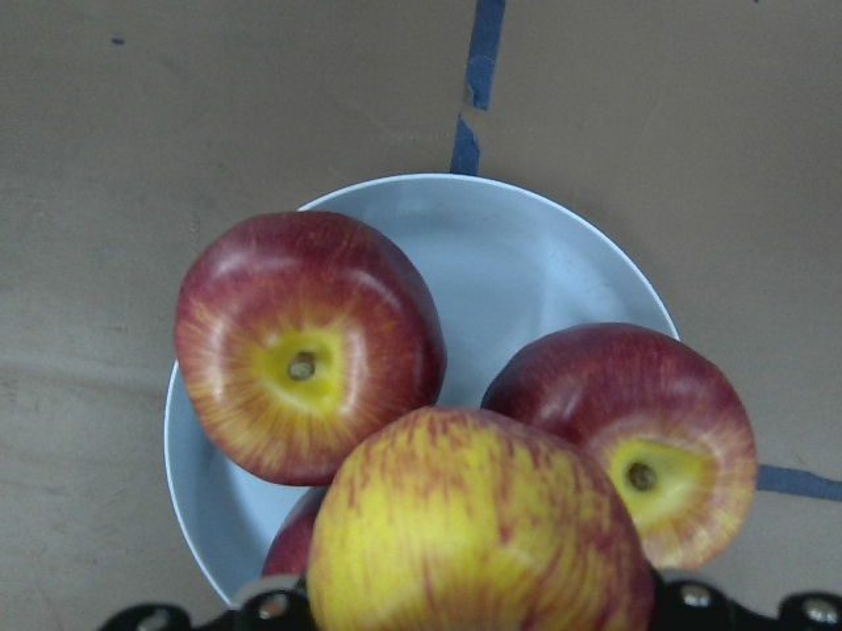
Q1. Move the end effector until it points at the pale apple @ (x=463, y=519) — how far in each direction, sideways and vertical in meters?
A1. left 0.005m, up 0.029m

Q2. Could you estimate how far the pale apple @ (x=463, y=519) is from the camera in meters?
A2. about 0.103m

